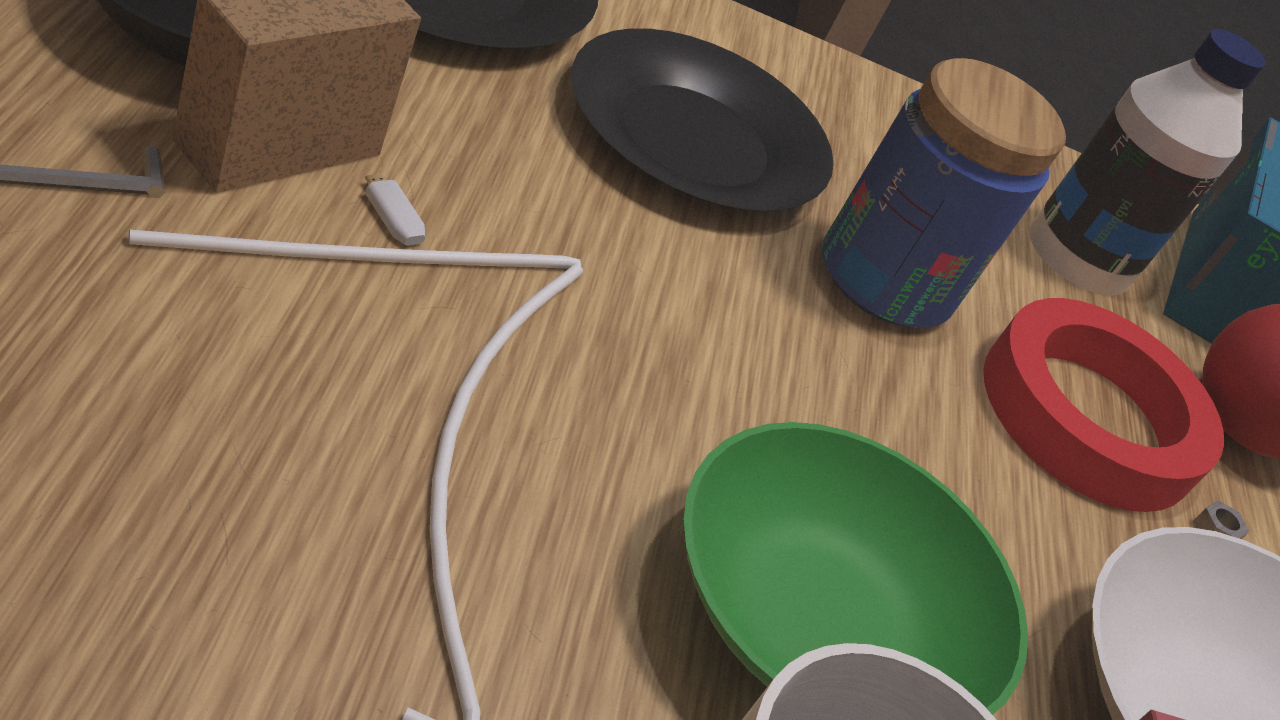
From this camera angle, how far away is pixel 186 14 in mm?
638

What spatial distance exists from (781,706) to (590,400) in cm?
20.6

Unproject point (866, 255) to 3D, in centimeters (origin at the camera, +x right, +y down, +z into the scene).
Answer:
(10.3, -4.8, 65.4)

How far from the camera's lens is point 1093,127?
2.57 m

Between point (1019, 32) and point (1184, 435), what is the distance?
2.23 metres

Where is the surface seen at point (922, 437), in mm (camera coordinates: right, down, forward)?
(123, 34, 625)

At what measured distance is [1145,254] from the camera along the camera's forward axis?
0.74 m

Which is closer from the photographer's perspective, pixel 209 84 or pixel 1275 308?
pixel 209 84

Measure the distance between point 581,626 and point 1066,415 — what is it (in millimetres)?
261

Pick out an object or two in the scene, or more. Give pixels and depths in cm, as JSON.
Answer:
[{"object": "nut", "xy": [1222, 520], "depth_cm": 65.5}]

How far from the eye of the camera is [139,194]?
556 millimetres

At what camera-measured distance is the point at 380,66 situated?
0.58 metres

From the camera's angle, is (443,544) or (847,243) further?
(847,243)

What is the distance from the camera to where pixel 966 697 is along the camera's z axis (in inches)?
14.95

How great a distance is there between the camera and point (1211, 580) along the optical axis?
1.949 ft

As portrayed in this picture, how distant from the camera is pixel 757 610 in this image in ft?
1.70

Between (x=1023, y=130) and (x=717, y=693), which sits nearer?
(x=717, y=693)

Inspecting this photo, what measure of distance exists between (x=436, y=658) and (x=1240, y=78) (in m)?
0.48
